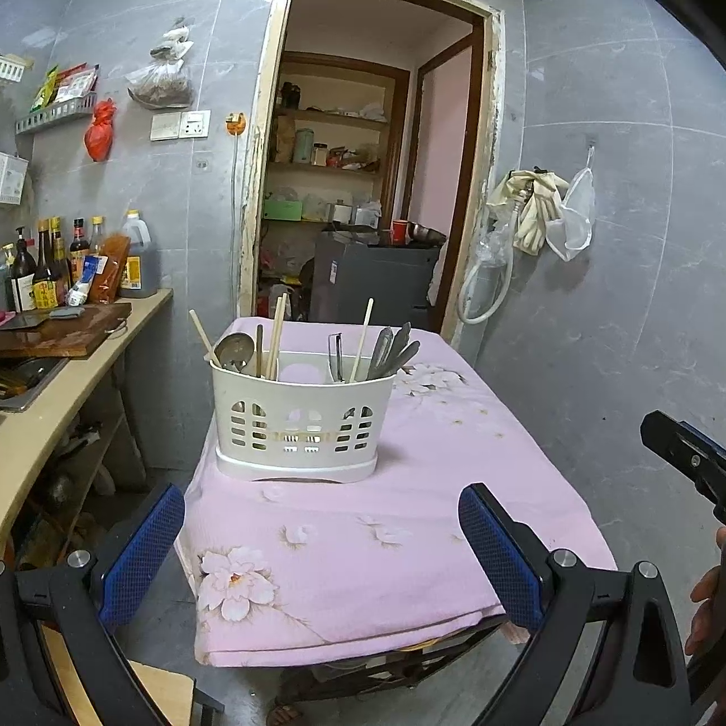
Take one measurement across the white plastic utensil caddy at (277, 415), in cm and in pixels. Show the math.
Physical size ≈ 17.7 cm
Edge pixels: (215, 414), (383, 418)
Size in the image = √((383 − 215)² + (418 − 414)²) = 168 px
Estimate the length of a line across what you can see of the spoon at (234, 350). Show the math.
Physical size ≈ 3.6 cm
Edge pixels: (221, 340), (249, 361)
Size in the image = √((249 − 221)² + (361 − 340)²) = 35 px
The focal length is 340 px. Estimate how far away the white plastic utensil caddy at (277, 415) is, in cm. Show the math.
Depth = focal length × physical size / size in the image = 340 × 17.7 / 168 = 35.8 cm
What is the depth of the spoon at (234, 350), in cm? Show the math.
Depth = focal length × physical size / size in the image = 340 × 3.6 / 35 = 35.0 cm
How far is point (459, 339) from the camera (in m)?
1.162
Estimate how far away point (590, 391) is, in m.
0.668
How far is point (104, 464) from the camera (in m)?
1.099
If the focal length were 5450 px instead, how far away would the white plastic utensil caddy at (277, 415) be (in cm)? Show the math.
Depth = focal length × physical size / size in the image = 5450 × 17.7 / 168 = 574.2 cm
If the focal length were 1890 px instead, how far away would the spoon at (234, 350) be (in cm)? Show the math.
Depth = focal length × physical size / size in the image = 1890 × 3.6 / 35 = 194.4 cm
